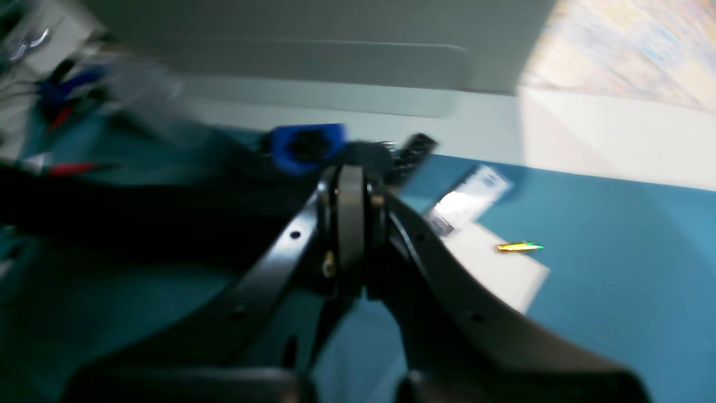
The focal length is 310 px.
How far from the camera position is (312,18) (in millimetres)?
474

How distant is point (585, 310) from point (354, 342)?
0.321 meters

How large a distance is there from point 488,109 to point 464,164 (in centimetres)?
11.5

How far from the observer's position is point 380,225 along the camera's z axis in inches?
3.69

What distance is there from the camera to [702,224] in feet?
1.426

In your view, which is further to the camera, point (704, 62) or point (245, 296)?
point (704, 62)

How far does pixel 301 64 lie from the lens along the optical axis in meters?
0.566

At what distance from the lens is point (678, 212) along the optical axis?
1.455 ft

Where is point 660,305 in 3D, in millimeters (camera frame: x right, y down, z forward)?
(408, 140, 408)

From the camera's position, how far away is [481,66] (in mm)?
504

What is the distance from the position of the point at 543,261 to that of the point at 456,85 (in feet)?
1.072

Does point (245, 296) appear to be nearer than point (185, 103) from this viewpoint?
Yes

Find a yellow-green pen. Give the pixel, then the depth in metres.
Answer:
(518, 246), 0.448 metres

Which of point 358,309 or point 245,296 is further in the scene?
point 358,309

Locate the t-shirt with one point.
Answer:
(139, 212)

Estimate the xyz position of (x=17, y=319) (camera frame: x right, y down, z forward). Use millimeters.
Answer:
(-580, 200, 508)

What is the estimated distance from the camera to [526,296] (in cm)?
42.9

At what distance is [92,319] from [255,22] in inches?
21.97

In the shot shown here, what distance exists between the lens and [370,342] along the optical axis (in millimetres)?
435
